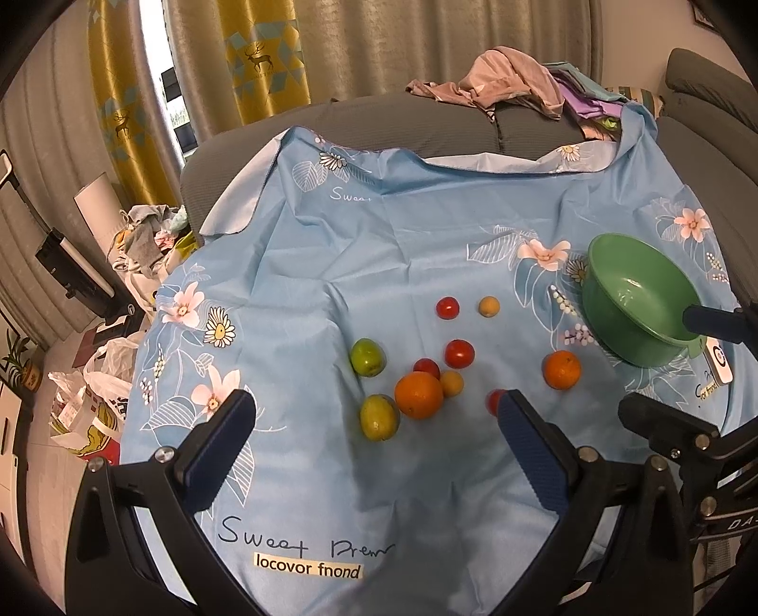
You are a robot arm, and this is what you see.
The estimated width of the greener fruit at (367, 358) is 35 mm.
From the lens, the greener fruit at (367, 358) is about 294 mm away.
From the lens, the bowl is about 231 mm away.
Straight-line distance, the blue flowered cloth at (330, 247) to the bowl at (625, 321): 436 mm.
